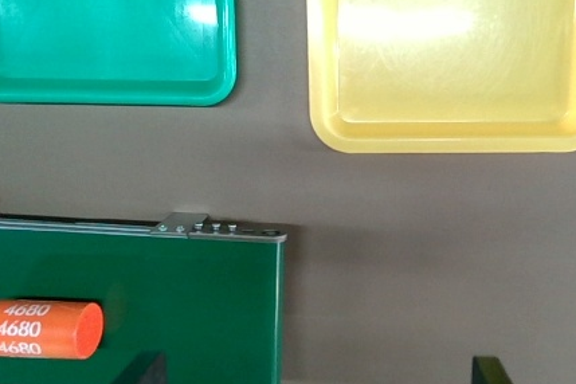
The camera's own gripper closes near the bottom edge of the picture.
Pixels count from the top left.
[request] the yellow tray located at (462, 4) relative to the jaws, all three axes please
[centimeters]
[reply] right: 10.7 cm / up: 18.0 cm / forward: 32.1 cm
